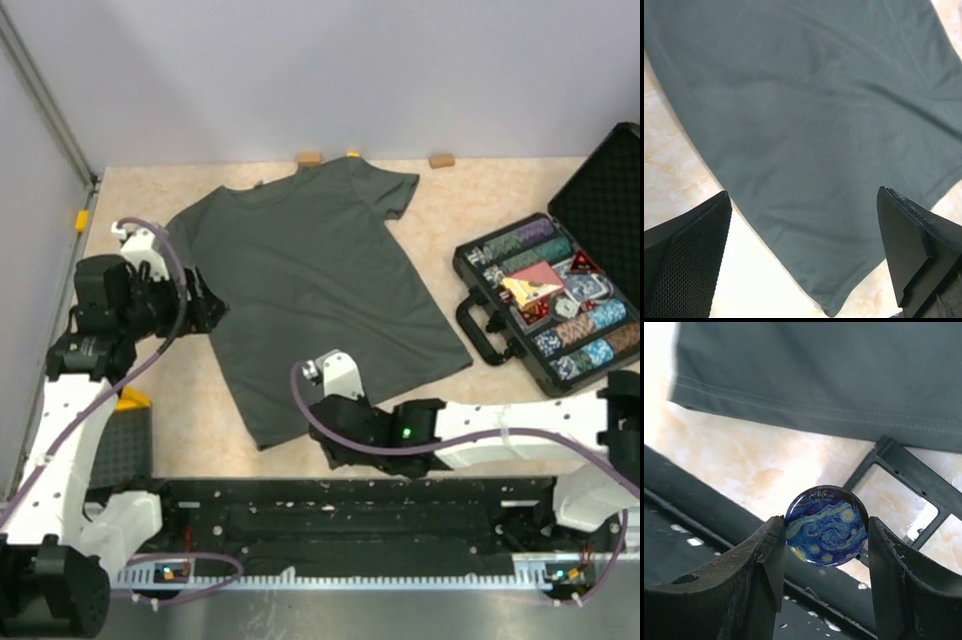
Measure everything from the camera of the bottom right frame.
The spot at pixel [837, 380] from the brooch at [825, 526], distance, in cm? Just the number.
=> 10.6
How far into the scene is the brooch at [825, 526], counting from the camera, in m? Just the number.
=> 0.143
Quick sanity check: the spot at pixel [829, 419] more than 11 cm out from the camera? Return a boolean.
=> true
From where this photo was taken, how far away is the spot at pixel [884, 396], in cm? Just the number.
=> 19.0
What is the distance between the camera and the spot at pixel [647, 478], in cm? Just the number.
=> 24.3
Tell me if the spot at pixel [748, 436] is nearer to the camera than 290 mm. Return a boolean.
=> true
